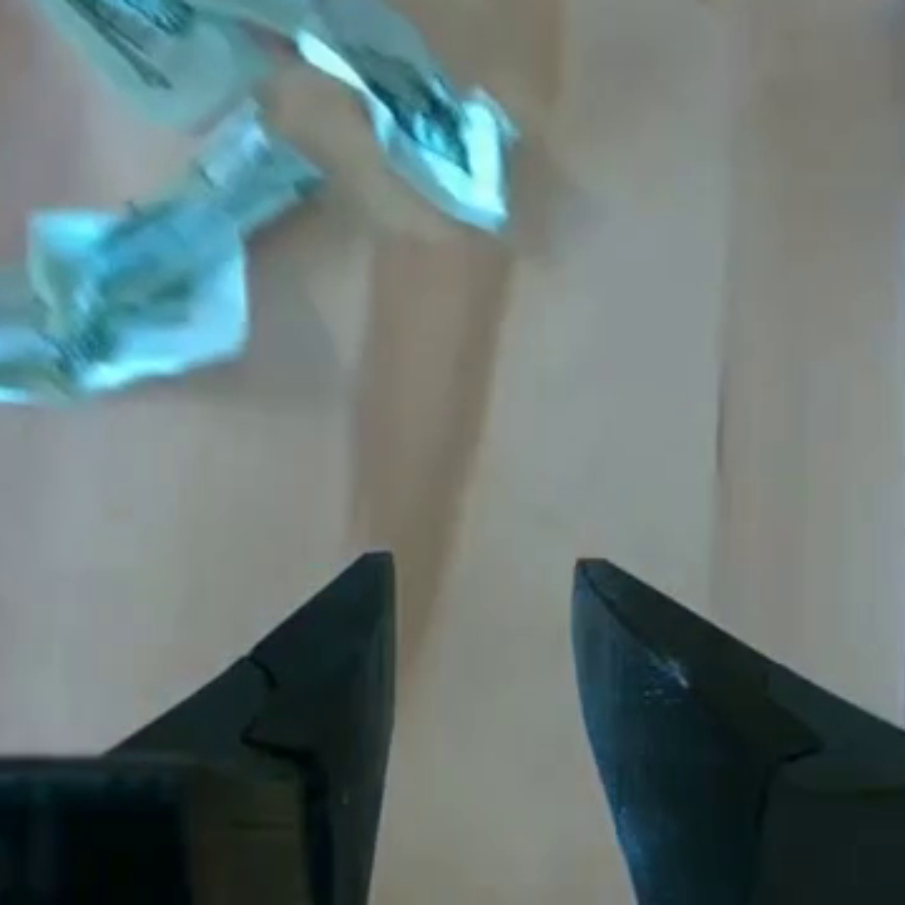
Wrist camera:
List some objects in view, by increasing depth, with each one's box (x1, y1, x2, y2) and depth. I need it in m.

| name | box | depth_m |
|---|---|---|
| crumpled foil wrapper | [35, 0, 269, 128] | 0.167 |
| crumpled foil wrapper | [191, 0, 518, 231] | 0.173 |

